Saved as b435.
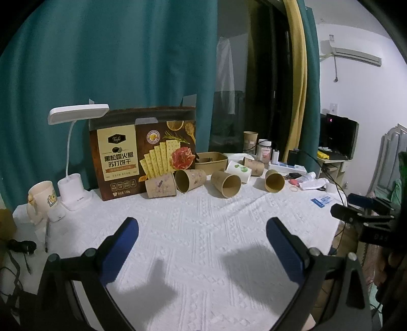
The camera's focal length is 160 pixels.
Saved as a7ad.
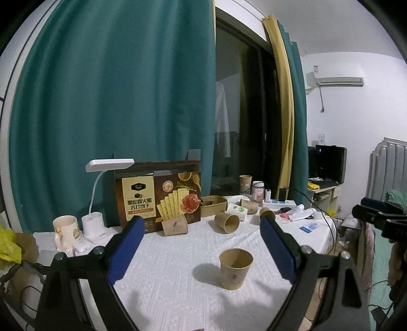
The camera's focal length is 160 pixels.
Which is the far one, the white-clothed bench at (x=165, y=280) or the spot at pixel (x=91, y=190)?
Of the white-clothed bench at (x=165, y=280) and the spot at pixel (x=91, y=190), the one farther from the camera is the spot at pixel (x=91, y=190).
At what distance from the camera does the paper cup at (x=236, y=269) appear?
From the lens, the paper cup at (x=236, y=269) is about 26 cm away.
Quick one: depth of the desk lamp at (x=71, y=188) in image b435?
Measured from the camera, the desk lamp at (x=71, y=188) in image b435 is 35 cm away.
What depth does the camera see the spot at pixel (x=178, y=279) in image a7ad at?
The spot at pixel (x=178, y=279) in image a7ad lies at roughly 31 cm from the camera.
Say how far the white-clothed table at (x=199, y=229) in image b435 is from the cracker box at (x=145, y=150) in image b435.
The 3D distance between the white-clothed table at (x=199, y=229) in image b435 and the cracker box at (x=145, y=150) in image b435 comes to 26 cm.
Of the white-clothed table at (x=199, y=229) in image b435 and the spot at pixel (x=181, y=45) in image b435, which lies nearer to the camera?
Of the white-clothed table at (x=199, y=229) in image b435 and the spot at pixel (x=181, y=45) in image b435, the camera is closer to the white-clothed table at (x=199, y=229) in image b435.
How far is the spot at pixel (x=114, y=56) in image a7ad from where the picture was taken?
Relative to the camera, the spot at pixel (x=114, y=56) in image a7ad sits at a depth of 41 cm.
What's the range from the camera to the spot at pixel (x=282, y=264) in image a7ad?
Measured from the camera, the spot at pixel (x=282, y=264) in image a7ad is 7 cm away.
